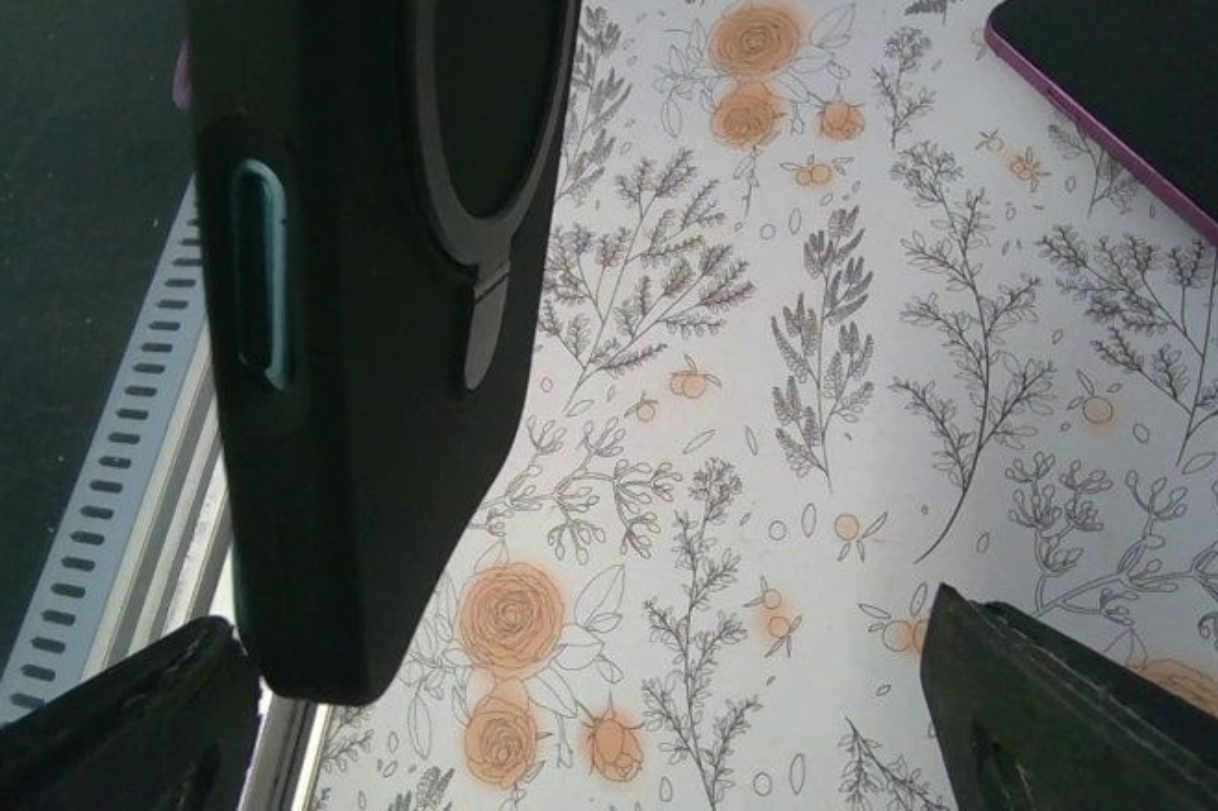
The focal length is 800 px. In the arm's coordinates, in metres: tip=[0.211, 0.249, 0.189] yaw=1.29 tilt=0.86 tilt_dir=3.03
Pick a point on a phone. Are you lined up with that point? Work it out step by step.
Phone: pixel (1189, 89)
Going straight down, the gripper lands at: (718, 688)
Error right in the image: about 0.179 m
Error up in the image: about 0.195 m
Image right, in the arm's axes = (cos(yaw), sin(yaw)) = (cos(1.29), sin(1.29)) = (0.277, 0.961)
Image up, in the arm's axes = (-sin(yaw), cos(yaw)) = (-0.961, 0.277)
Move = error right * image right + error up * image up = 0.179 * (0.277, 0.961) + 0.195 * (-0.961, 0.277) = (-0.138, 0.226) m
Goal = tip + move = (0.211, 0.249) + (-0.138, 0.226) = (0.073, 0.475) m
Distance to move = sqrt((-0.138)^2 + 0.226^2) = 0.265 m
Lined up (within 0.02 m)? 0.265 >= 0.02, so no
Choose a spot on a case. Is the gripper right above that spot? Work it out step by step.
Case: pixel (374, 256)
Going straight down, the gripper lands at: (718, 688)
Error right in the image: about -0.012 m
Error up in the image: about 0.031 m
Image right, in the arm's axes = (cos(yaw), sin(yaw)) = (cos(1.29), sin(1.29)) = (0.277, 0.961)
Image up, in the arm's axes = (-sin(yaw), cos(yaw)) = (-0.961, 0.277)
Move = error right * image right + error up * image up = -0.012 * (0.277, 0.961) + 0.031 * (-0.961, 0.277) = (-0.033, -0.003) m
Goal = tip + move = (0.211, 0.249) + (-0.033, -0.003) = (0.178, 0.246) m
Distance to move = sqrt((-0.033)^2 + (-0.003)^2) = 0.033 m
Lined up (within 0.02 m)? 0.033 >= 0.02, so no
